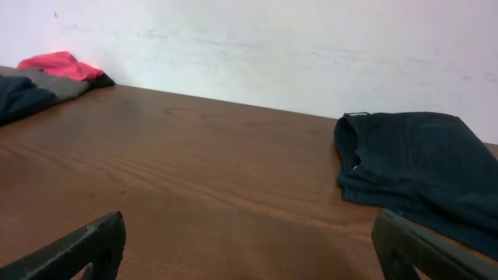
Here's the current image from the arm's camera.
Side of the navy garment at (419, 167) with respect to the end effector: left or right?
right
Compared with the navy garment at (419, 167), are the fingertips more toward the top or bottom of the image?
bottom
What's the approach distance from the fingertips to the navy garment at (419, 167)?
about 0.277 metres
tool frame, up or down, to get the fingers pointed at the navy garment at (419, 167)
down
